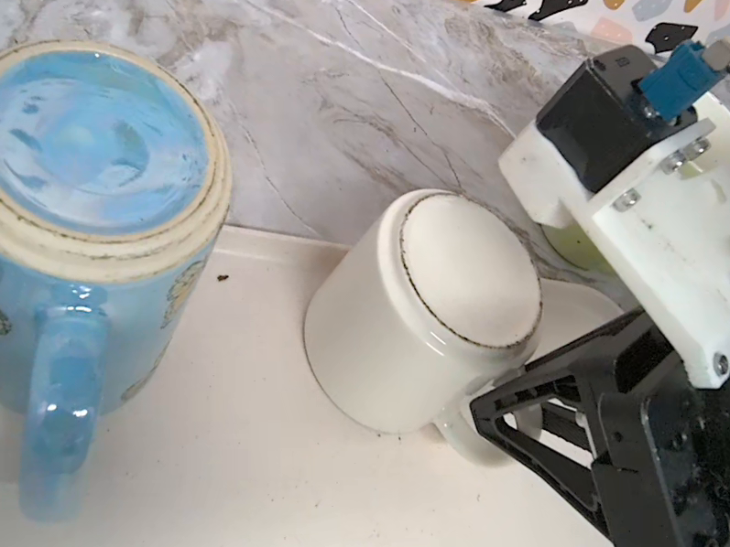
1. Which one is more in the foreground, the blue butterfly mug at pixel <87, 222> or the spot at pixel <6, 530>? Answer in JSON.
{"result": "blue butterfly mug at pixel <87, 222>"}
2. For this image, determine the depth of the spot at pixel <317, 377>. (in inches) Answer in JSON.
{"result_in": 11.7}
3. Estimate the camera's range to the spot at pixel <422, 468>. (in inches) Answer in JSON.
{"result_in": 11.8}
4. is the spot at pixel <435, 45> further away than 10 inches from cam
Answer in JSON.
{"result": true}
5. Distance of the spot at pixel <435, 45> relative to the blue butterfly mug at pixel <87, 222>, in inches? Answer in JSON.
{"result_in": 15.2}
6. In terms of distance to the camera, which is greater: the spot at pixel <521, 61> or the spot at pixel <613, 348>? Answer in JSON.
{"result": "spot at pixel <521, 61>"}
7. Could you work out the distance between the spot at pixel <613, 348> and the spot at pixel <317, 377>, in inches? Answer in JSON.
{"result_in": 5.4}
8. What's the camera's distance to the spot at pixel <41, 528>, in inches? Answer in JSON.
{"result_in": 8.4}
